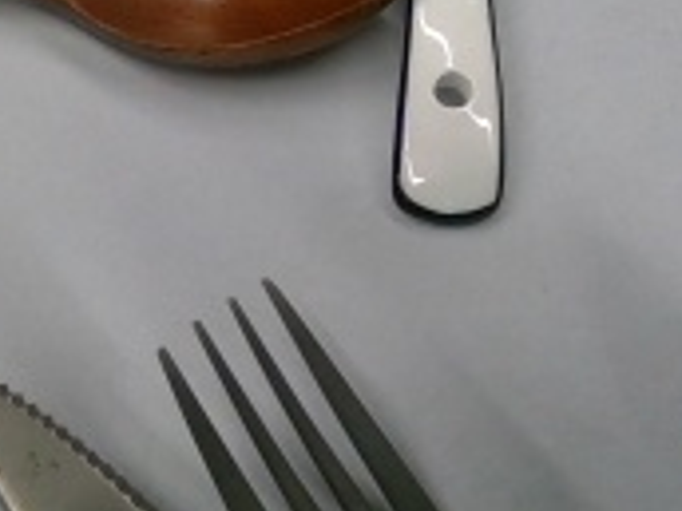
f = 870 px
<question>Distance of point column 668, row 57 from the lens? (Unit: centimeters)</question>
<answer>16.2 centimetres</answer>
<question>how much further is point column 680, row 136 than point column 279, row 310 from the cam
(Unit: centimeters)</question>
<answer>2.2 centimetres</answer>
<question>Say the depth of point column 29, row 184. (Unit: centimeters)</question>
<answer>14.1 centimetres</answer>
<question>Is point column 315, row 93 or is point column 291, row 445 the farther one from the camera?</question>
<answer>Point column 315, row 93</answer>
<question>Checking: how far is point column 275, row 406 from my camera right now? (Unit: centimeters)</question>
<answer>12.4 centimetres</answer>
